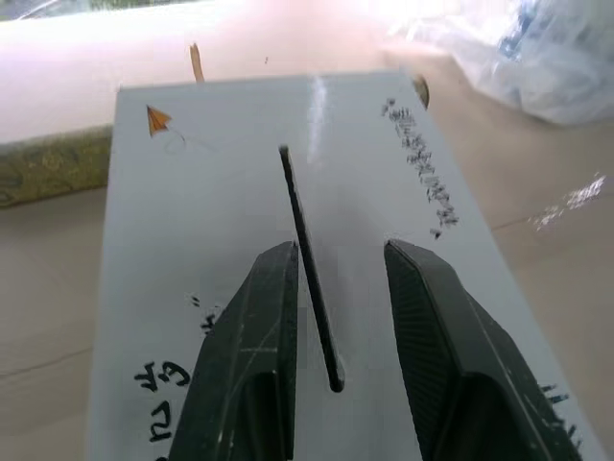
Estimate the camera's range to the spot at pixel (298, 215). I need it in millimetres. 134
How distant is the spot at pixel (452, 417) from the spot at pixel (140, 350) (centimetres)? 8.2
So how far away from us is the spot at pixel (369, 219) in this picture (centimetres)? 13.8
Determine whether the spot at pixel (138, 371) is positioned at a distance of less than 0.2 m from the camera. Yes.
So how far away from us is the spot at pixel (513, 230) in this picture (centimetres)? 30.6
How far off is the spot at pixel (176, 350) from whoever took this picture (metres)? 0.107
